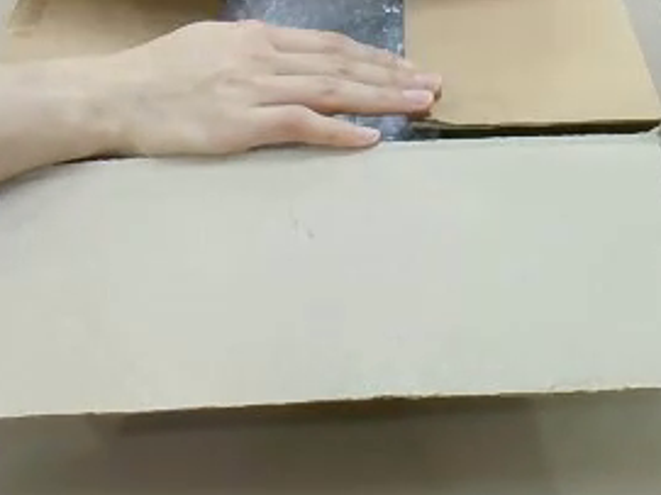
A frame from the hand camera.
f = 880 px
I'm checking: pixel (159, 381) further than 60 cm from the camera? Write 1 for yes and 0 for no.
0
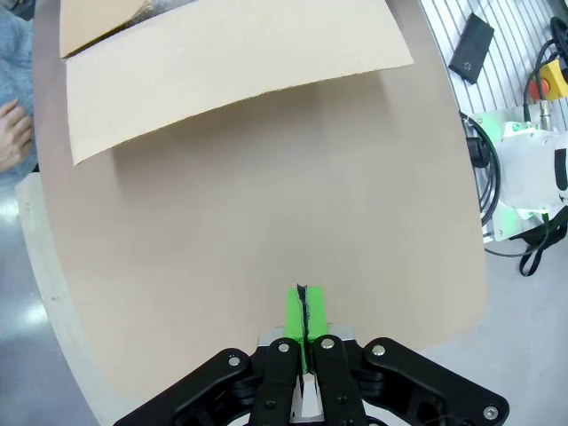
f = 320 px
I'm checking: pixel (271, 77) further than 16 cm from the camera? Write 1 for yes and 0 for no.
1
